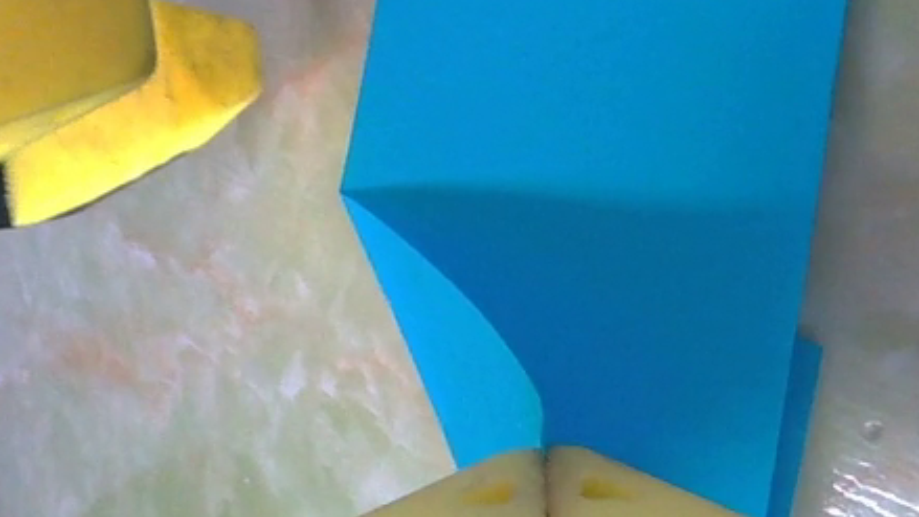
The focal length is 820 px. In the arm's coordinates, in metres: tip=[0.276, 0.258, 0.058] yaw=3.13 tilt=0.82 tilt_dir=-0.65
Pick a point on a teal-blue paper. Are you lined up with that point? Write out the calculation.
Teal-blue paper: at (583, 170)
Going straight down, the gripper lands at: (716, 411)
Error right in the image ≈ -0.024 m
Error up in the image ≈ 0.038 m
Image right, in the arm's axes = (cos(yaw), sin(yaw)) = (cos(3.13), sin(3.13)) = (-1.000, 0.012)
Image up, in the arm's axes = (-sin(yaw), cos(yaw)) = (-0.012, -1.000)
Move = error right × image right + error up × image up = -0.024 × (-1.000, 0.012) + 0.038 × (-0.012, -1.000) = (0.024, -0.038) m
New position = tip + move = (0.276, 0.258) + (0.024, -0.038) = (0.300, 0.220) m
Distance to move = √(0.024² + (-0.038)²) = 0.045 m
Lined up (within 0.02 m)? 0.045 ≥ 0.02, so no
